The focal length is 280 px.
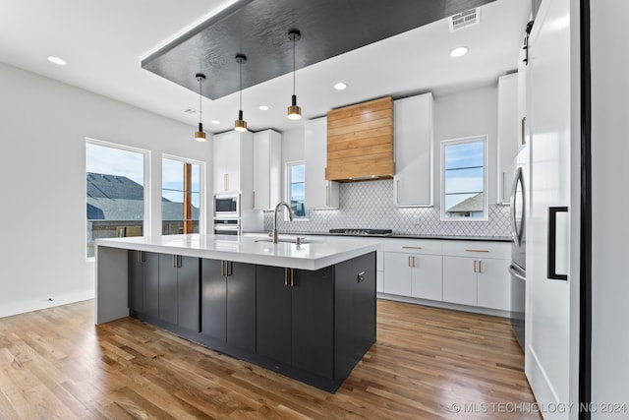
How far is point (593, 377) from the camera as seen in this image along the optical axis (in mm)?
1051

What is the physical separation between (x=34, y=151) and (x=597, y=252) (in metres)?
5.15

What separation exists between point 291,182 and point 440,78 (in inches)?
124

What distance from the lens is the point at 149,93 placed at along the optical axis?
3.97 meters

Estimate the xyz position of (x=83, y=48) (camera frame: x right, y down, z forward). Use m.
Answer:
(-2.41, -1.68, 2.91)

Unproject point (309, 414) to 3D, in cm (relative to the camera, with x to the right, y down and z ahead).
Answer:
(-3, 117, 161)

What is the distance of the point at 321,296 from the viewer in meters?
1.85

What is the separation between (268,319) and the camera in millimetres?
2057

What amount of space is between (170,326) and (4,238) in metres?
2.33

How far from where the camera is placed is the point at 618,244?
3.05ft

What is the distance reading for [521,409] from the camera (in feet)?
5.44

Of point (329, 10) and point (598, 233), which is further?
point (329, 10)

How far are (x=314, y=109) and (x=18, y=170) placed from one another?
12.8ft

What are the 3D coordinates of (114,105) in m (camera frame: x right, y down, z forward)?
(-3.00, -1.56, 4.20)

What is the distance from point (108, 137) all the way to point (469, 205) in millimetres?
5292

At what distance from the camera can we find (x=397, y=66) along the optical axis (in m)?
3.23

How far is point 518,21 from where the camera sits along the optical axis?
243 centimetres

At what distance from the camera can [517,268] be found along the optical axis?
2414 millimetres

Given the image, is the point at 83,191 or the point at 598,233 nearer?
the point at 598,233

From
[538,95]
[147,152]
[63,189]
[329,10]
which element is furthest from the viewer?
[147,152]

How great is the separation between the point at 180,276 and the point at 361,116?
3.20m

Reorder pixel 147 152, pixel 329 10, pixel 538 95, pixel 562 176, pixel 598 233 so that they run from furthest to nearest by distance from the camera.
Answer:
pixel 147 152, pixel 329 10, pixel 538 95, pixel 562 176, pixel 598 233

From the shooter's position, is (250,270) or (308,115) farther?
(308,115)
